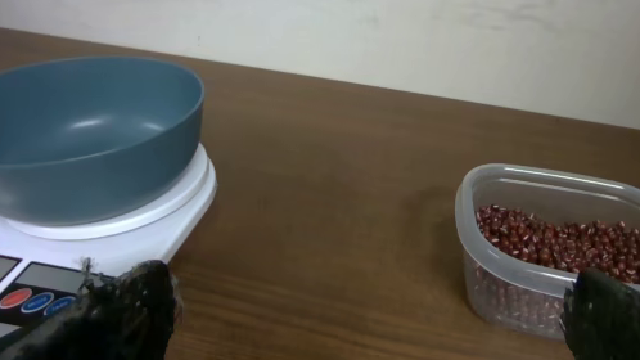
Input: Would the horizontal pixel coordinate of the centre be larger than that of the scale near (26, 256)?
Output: Yes
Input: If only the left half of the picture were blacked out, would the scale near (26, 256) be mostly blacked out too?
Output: Yes
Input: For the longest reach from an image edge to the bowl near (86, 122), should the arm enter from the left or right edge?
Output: Right
